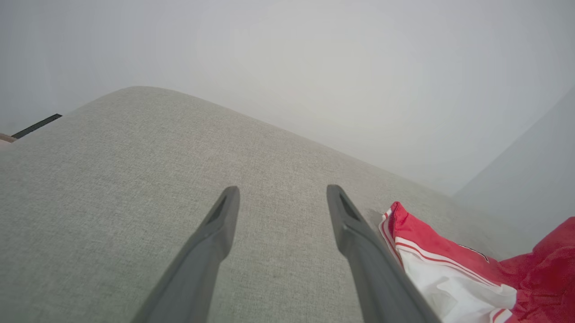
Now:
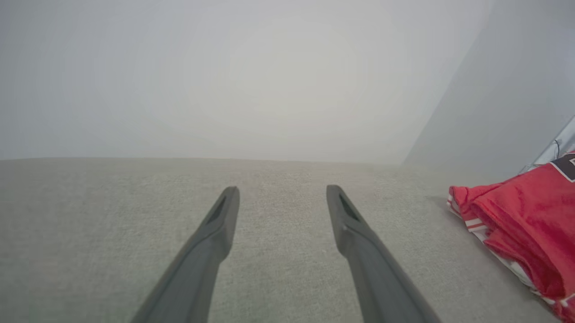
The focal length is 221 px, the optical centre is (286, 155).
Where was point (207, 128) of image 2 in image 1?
[296, 112]
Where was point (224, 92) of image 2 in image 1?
[320, 89]
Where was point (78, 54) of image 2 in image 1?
[235, 34]
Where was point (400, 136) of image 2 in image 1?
[452, 171]
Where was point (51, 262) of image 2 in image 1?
[227, 152]
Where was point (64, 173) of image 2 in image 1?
[221, 109]
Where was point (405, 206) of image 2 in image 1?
[440, 211]
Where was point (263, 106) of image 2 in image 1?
[344, 108]
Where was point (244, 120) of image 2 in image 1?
[325, 115]
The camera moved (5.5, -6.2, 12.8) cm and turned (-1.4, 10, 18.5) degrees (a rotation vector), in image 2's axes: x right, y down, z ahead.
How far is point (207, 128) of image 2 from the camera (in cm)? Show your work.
In image 1: (296, 112)
Lens distortion: small
With the camera's turn undone = (296, 112) rotated by (1.4, -10, -18.5) degrees = (243, 111)
Shift in x = 243 - 207 = 36 px
Pixels from centre = 243 - 286 = -43 px
Depth = (focal length · move right - pixels from centre · move ahead) / shift = (221 · 5.5 - (-43) · 12.8) / 36 = (1215.5 - (-550.4)) / 36 = 1765.9 / 36 = 49.1 cm
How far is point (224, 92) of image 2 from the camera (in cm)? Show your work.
In image 1: (320, 89)
Lens distortion: small
With the camera's turn undone = (320, 89) rotated by (1.4, -10, -18.5) degrees = (258, 82)
Shift in x = 258 - 224 = 34 px
Pixels from centre = 258 - 286 = -28 px
Depth = (focal length · move right - pixels from centre · move ahead) / shift = (221 · 5.5 - (-28) · 12.8) / 34 = (1215.5 - (-358.4)) / 34 = 1573.9 / 34 = 46.3 cm
